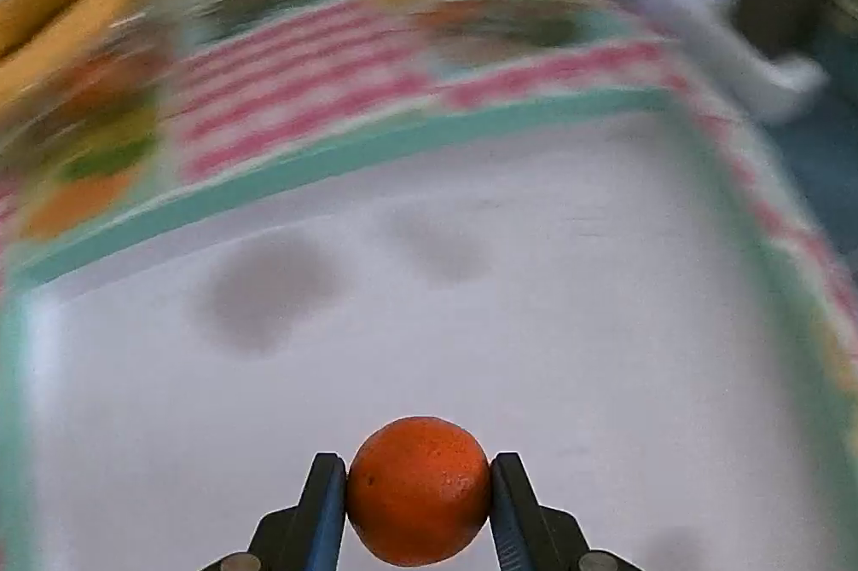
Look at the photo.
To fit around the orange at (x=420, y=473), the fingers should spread 3.0 cm.
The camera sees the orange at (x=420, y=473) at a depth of 10.0 cm.
